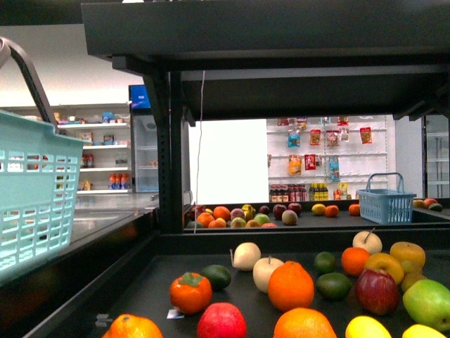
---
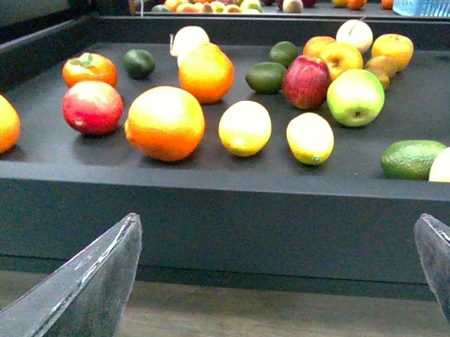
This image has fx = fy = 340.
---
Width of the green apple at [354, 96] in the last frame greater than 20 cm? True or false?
False.
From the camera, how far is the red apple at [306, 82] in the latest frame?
Approx. 54.2 cm.
